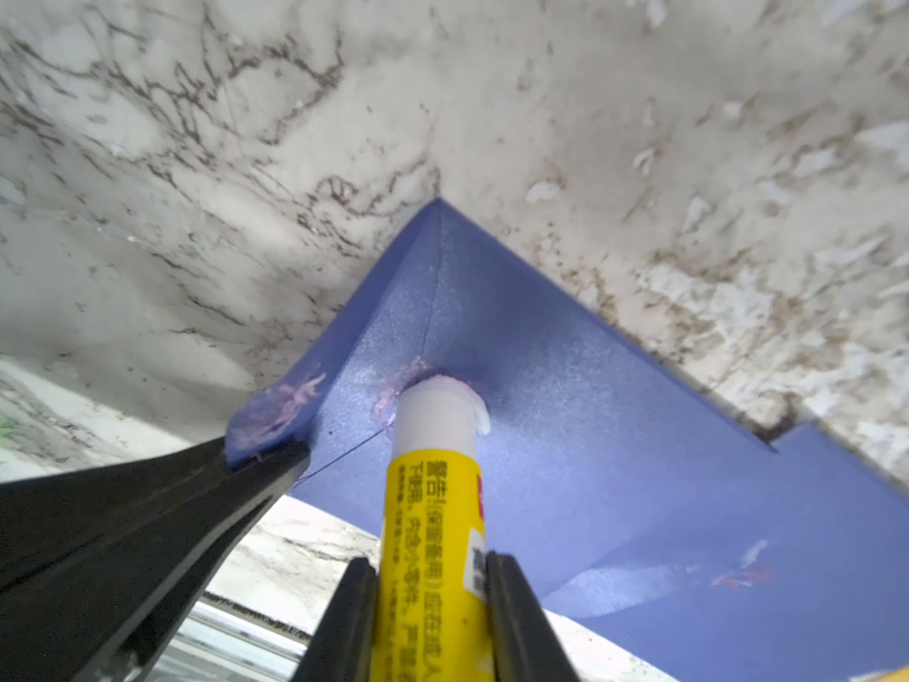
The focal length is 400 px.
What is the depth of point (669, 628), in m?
0.16
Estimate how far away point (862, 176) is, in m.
0.08
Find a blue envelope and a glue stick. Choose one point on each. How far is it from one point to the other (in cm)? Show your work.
Blue envelope: at (742, 557), depth ≈ 13.4 cm
Glue stick: at (432, 662), depth ≈ 6.0 cm
Offset across the image ≈ 10.7 cm
Depth offset = 13.4 − 6.0 = 7.4 cm
Total distance = √(offset across the image² + depth offset²) = √(10.7² + 7.4²) = 13.0 cm
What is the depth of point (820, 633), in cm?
14.5
